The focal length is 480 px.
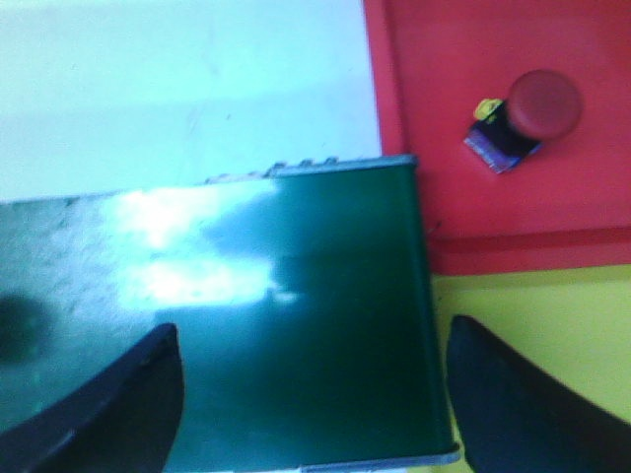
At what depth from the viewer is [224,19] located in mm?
340

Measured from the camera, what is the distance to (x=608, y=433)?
2.71 inches

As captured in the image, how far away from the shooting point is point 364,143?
0.328 meters

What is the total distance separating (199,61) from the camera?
1.100ft

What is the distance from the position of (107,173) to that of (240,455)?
0.647 ft

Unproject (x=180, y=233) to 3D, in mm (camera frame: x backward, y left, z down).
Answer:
(-250, 67, 4)

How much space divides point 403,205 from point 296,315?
80mm

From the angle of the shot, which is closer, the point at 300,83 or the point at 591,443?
the point at 591,443

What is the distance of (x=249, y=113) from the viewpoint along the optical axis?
13.01 inches

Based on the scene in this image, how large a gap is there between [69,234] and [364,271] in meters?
0.151

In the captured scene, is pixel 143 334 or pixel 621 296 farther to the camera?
pixel 621 296

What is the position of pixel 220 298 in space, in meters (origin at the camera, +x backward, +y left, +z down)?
(-0.247, 0.047, 0.037)

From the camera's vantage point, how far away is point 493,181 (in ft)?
1.065

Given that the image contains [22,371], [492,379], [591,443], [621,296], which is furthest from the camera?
[621,296]

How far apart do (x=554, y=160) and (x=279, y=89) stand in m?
0.191

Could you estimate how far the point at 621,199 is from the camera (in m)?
0.323

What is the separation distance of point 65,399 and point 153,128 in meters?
0.273

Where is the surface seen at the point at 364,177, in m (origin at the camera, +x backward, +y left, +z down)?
(-0.254, -0.027, -0.025)

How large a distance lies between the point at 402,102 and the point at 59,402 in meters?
0.291

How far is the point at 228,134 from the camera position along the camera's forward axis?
328 millimetres

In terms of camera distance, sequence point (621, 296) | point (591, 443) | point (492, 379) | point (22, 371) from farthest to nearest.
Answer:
point (621, 296) → point (22, 371) → point (492, 379) → point (591, 443)

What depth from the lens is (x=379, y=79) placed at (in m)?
0.300
